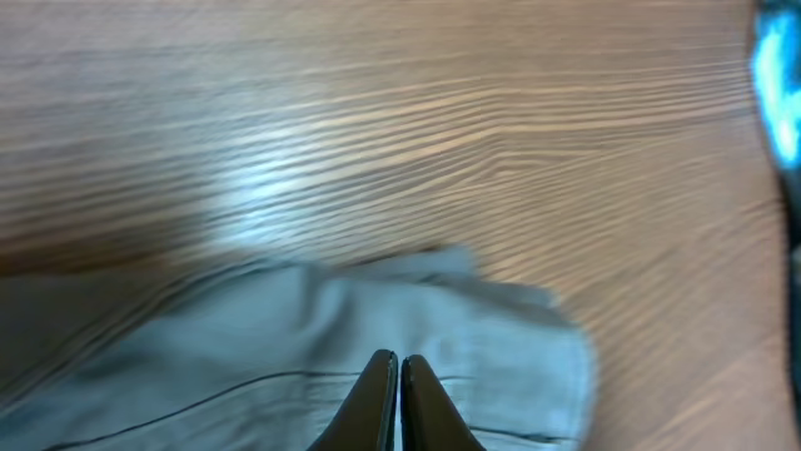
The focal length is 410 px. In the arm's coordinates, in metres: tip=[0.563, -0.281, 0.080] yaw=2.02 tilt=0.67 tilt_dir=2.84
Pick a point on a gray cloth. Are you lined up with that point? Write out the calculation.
Gray cloth: pixel (250, 363)
Spot straight below the gripper: (305, 310)
Gap right in the picture ≈ -0.021 m
Gap up in the picture ≈ -0.019 m
Picture right, in the arm's axes = (cos(yaw), sin(yaw)) = (cos(2.02), sin(2.02)) = (-0.434, 0.901)
Picture up, in the arm's axes = (-sin(yaw), cos(yaw)) = (-0.901, -0.434)
Move = gap right × picture right + gap up × picture up = -0.021 × (-0.434, 0.901) + (-0.019) × (-0.901, -0.434) = (0.026, -0.011) m
New position = tip + move = (0.563, -0.281) + (0.026, -0.011) = (0.589, -0.292) m
Length of the move = √(0.026² + (-0.011)²) = 0.028 m
Lined up (within 0.02 m)? 0.028 ≥ 0.02, so no
